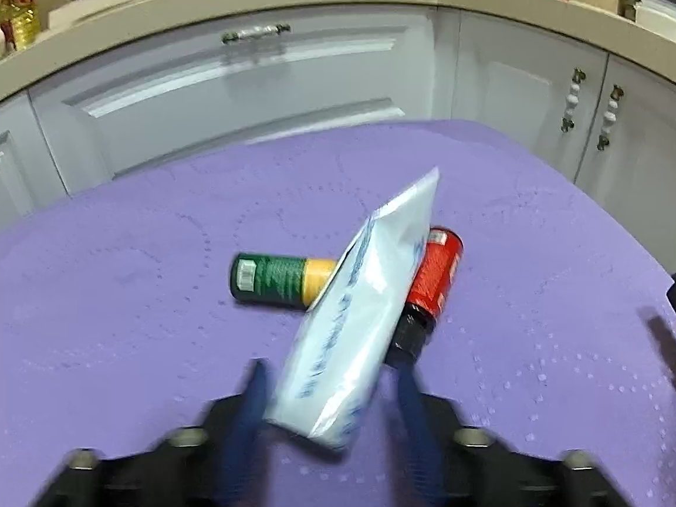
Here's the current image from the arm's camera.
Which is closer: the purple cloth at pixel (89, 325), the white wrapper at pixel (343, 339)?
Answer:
The white wrapper
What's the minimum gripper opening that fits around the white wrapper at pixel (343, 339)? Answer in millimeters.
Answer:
30 millimeters
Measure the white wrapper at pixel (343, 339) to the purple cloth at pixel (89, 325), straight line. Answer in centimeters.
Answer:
15.1 centimeters
